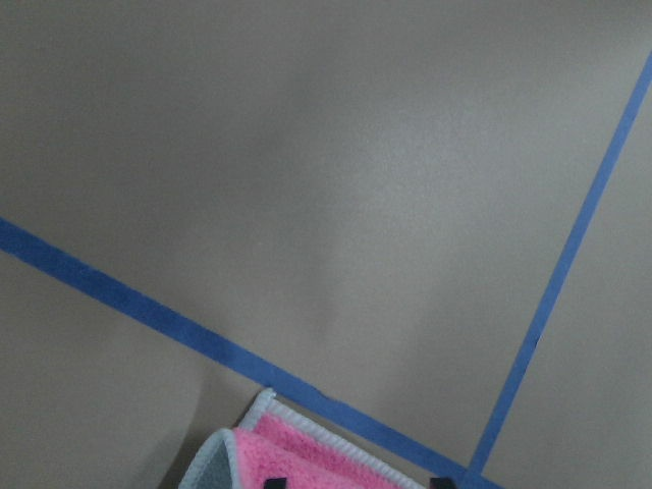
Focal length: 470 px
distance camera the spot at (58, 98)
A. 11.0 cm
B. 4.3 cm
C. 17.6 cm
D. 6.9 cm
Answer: C.
